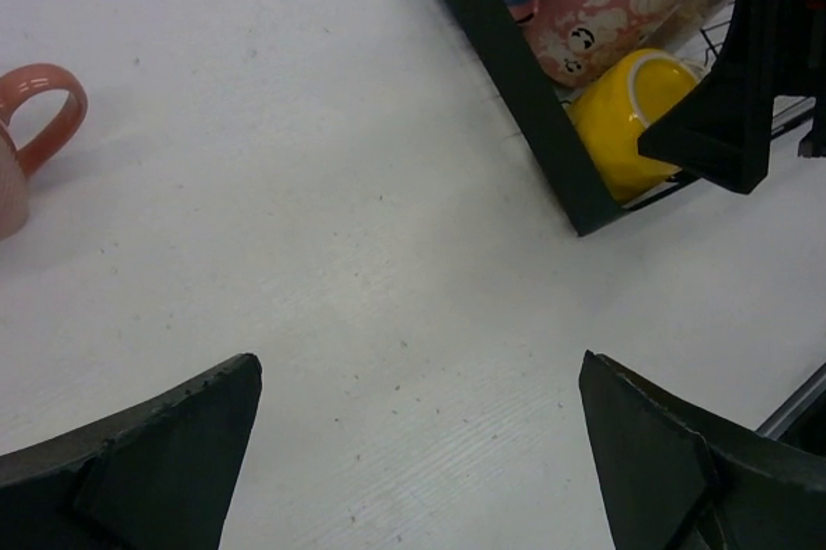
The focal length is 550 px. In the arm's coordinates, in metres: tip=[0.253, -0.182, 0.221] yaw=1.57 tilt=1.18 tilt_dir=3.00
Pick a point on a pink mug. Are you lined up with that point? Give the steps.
Pink mug: at (10, 167)
Going straight down, the gripper lands at: (316, 438)
Gap right in the picture: about -0.163 m
Gap up in the picture: about 0.118 m
Picture right, in the arm's axes = (cos(yaw), sin(yaw)) = (cos(1.57), sin(1.57)) = (0.001, 1.000)
Picture up, in the arm's axes = (-sin(yaw), cos(yaw)) = (-1.000, 0.001)
Move = gap right * picture right + gap up * picture up = -0.163 * (0.001, 1.000) + 0.118 * (-1.000, 0.001) = (-0.118, -0.163) m
Target = tip + move = (0.253, -0.182) + (-0.118, -0.163) = (0.135, -0.345) m
Length of the move = sqrt((-0.118)^2 + (-0.163)^2) = 0.201 m
Lined up (within 0.02 m)? 0.201 >= 0.02, so no
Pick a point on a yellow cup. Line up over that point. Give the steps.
Yellow cup: at (637, 91)
Going straight down, the gripper lands at: (316, 438)
Gap right in the picture: about 0.173 m
Gap up in the picture: about 0.213 m
Picture right, in the arm's axes = (cos(yaw), sin(yaw)) = (cos(1.57), sin(1.57)) = (0.001, 1.000)
Picture up, in the arm's axes = (-sin(yaw), cos(yaw)) = (-1.000, 0.001)
Move = gap right * picture right + gap up * picture up = 0.173 * (0.001, 1.000) + 0.213 * (-1.000, 0.001) = (-0.213, 0.173) m
Target = tip + move = (0.253, -0.182) + (-0.213, 0.173) = (0.040, -0.009) m
Length of the move = sqrt((-0.213)^2 + 0.173^2) = 0.274 m
Lined up already (within 0.02 m)? 0.274 >= 0.02, so no
